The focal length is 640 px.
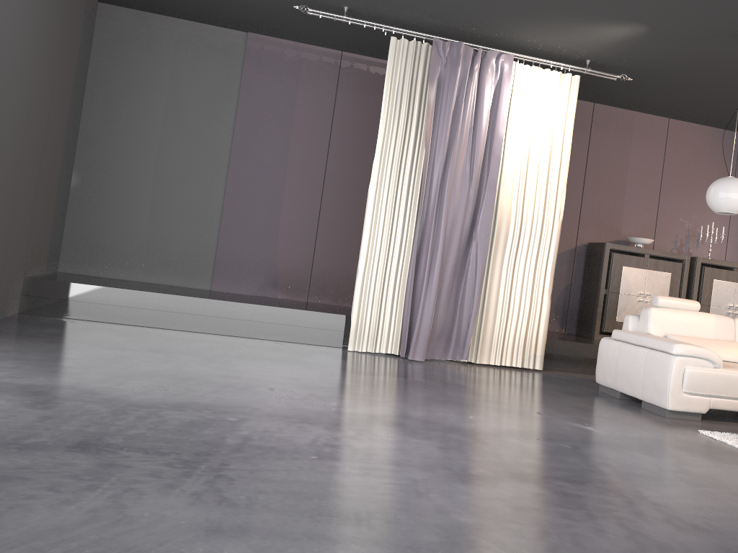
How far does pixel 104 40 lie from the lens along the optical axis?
250 inches

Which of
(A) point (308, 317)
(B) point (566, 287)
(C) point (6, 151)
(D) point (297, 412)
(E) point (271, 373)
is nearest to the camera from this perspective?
(D) point (297, 412)

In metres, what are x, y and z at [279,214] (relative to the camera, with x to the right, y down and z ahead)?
(-0.94, -0.32, 6.68)

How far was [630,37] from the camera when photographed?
5422mm

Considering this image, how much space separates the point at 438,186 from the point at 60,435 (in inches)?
154

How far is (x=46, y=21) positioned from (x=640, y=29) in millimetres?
4723

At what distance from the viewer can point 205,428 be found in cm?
273

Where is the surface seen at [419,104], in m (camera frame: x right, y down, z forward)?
(0.46, -1.27, 5.78)

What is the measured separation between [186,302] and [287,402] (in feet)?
7.99

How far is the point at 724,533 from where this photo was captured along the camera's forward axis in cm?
230

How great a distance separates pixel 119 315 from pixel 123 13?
3097 mm

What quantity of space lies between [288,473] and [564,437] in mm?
1792

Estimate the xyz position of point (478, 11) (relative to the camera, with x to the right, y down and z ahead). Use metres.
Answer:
(0.92, -1.95, 5.31)

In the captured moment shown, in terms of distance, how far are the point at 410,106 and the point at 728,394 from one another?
3.40m

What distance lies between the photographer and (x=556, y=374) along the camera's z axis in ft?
19.5

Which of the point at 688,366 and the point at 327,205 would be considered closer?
the point at 688,366

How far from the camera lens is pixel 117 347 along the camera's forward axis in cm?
432

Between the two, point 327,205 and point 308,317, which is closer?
point 308,317

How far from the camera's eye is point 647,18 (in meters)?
5.02

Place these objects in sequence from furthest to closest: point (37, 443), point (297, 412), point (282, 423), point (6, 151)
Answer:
1. point (6, 151)
2. point (297, 412)
3. point (282, 423)
4. point (37, 443)

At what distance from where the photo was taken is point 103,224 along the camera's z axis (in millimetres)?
6341

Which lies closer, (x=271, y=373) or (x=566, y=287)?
(x=271, y=373)

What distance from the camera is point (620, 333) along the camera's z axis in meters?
5.09
